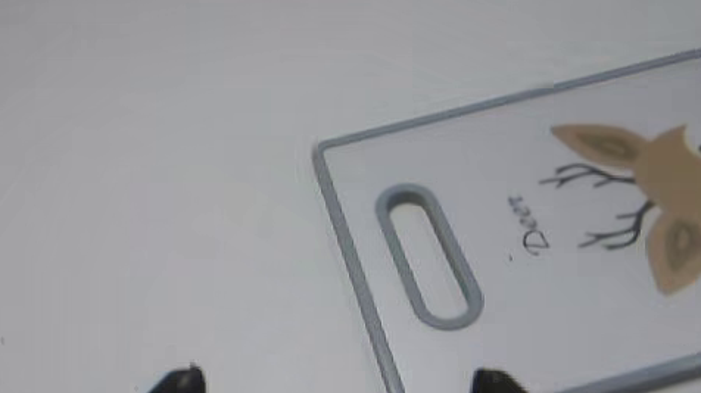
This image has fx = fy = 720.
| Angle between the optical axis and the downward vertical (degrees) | 42 |
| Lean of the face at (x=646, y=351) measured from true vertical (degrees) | 89 |
